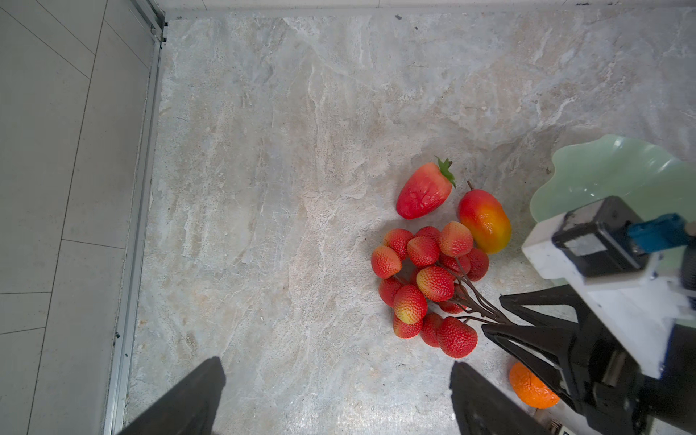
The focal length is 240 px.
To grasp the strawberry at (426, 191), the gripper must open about 52 mm.
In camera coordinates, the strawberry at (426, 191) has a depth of 313 mm.
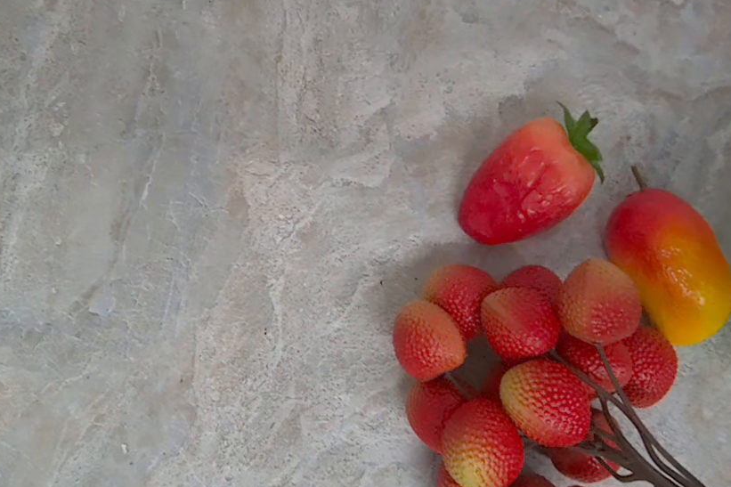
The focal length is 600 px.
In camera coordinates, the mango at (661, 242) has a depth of 318 mm.
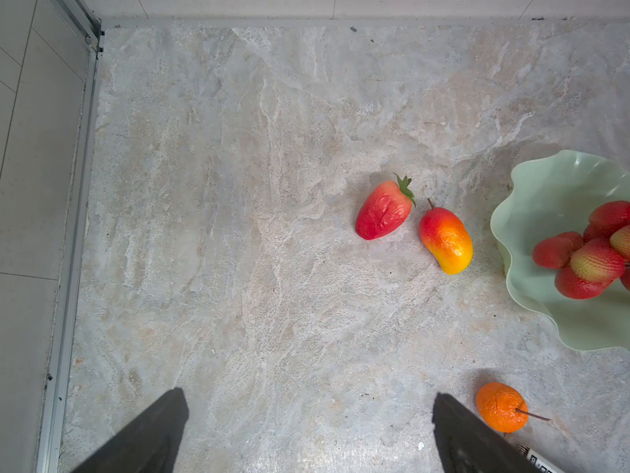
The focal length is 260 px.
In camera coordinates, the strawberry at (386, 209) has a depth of 328 mm.
